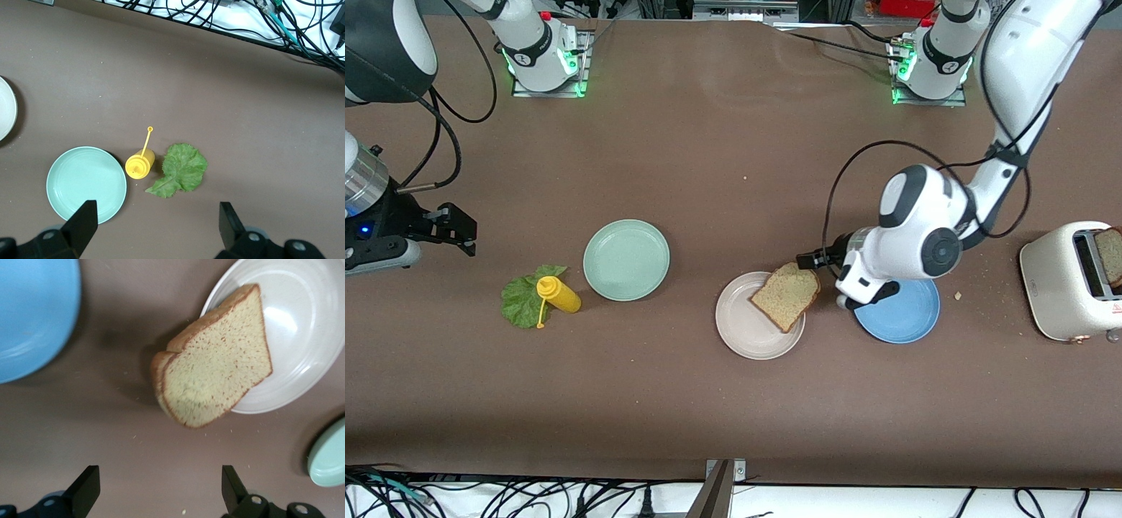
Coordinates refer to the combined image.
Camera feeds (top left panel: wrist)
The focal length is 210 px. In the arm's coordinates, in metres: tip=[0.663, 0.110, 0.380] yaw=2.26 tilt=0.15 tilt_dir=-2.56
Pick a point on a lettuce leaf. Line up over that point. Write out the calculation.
Lettuce leaf: at (180, 168)
Where the gripper would land: (166, 158)
Error right in the image ~ 0.034 m
Error up in the image ~ -0.026 m
Image right, in the arm's axes = (cos(yaw), sin(yaw)) = (cos(2.26), sin(2.26)) = (-0.636, 0.772)
Image up, in the arm's axes = (-sin(yaw), cos(yaw)) = (-0.772, -0.636)
Move = error right * image right + error up * image up = 0.034 * (-0.636, 0.772) + (-0.026) * (-0.772, -0.636) = (-0.002, 0.043) m
Target = tip + move = (0.663, 0.110) + (-0.002, 0.043) = (0.661, 0.153) m
Distance to move = sqrt((-0.002)**2 + 0.043**2) = 0.043 m
Lined up already (within 0.02 m)? 0.043 >= 0.02, so no
